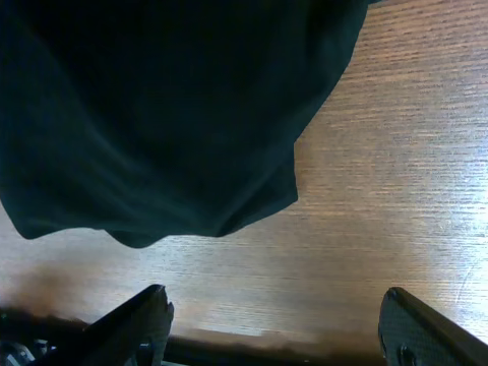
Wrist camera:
[INFO] the black garment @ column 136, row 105 depth: 0.179 meters.
[INFO] L/R of the black garment w.r.t. gripper: Left.
